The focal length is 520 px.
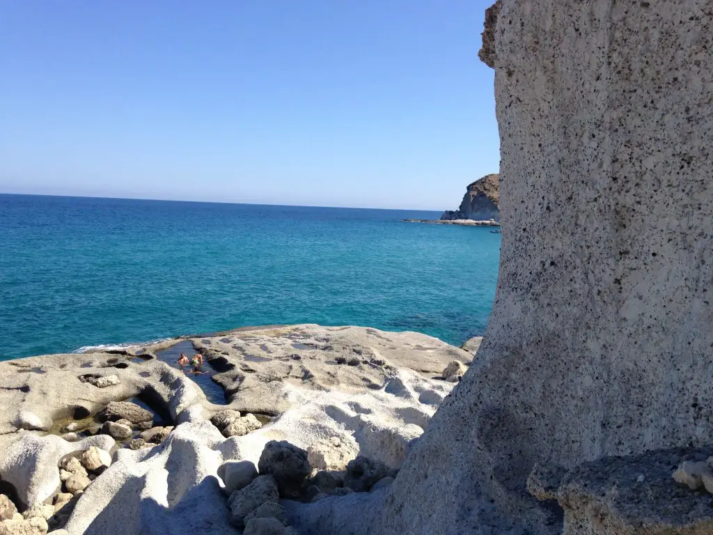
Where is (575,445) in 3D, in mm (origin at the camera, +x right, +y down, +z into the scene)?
(1222, 993, 2928)

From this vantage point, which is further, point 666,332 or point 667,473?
point 666,332

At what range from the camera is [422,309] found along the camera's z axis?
21.5m

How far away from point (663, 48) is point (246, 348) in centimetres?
1103

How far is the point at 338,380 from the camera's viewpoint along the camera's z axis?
33.3ft

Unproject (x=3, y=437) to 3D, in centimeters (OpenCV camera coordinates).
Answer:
(-490, 236, 729)

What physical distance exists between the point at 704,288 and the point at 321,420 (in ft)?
19.0

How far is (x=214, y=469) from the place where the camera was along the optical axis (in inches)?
215

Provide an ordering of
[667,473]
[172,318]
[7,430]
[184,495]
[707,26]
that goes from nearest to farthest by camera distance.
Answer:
[667,473]
[707,26]
[184,495]
[7,430]
[172,318]

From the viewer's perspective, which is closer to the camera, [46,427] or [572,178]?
[572,178]

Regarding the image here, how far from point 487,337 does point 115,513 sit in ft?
12.8

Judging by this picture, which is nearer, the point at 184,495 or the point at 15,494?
the point at 184,495

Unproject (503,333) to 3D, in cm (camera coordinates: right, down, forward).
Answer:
(98, 44, 349)

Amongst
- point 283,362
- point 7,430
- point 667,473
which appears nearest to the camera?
point 667,473

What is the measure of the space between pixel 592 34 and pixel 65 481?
690 centimetres

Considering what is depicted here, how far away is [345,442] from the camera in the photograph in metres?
6.46

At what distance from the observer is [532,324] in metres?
3.29

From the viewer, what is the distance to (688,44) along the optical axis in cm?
253

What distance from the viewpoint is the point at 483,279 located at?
30.5 meters

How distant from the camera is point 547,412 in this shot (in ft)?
10.3

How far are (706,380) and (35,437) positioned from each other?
7.66m

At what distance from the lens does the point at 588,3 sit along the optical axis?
2.94m

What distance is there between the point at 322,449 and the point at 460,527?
329cm
